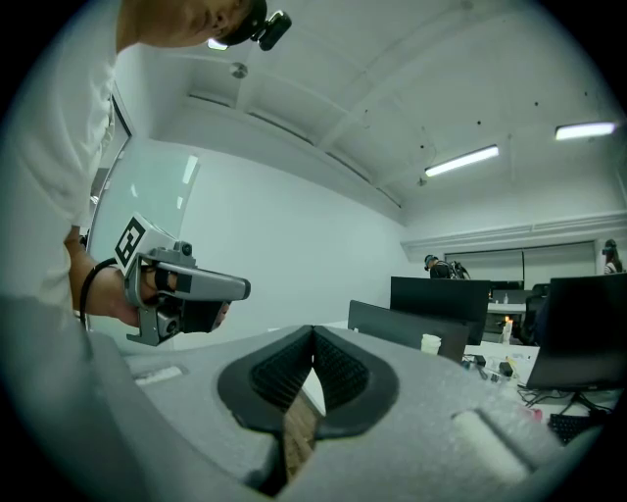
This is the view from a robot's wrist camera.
The distance between the camera and pixel [310, 265] comes out to 1.9 m.
Looking through the camera, pixel [296, 211] is about 1.9 m away.
In camera coordinates, pixel [410, 247] has a depth of 3.4 m.
Pixel [283, 147] appears at a camera distance of 2.1 m.
The distance between the camera and pixel [406, 130] comes out to 1.8 m.
